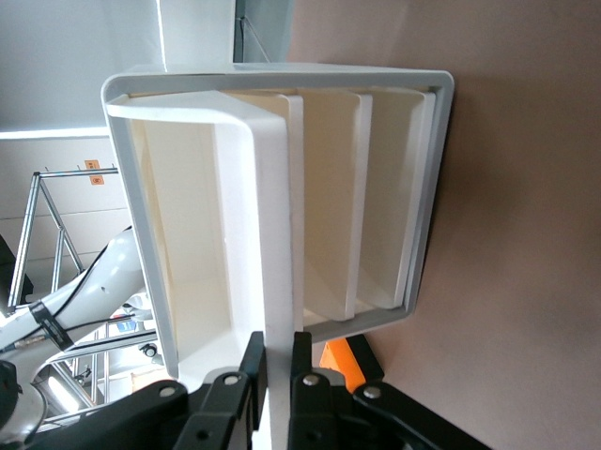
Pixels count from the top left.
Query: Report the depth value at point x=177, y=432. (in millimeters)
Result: 106 mm, roughly.
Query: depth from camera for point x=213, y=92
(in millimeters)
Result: It's about 234 mm away.
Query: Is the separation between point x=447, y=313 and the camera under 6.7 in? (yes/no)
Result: No.
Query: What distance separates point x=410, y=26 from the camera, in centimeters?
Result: Maybe 38.4 cm.
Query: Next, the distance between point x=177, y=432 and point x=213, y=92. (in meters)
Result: Straight line: 0.197 m.
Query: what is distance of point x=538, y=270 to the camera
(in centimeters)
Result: It's about 28.4 cm away.
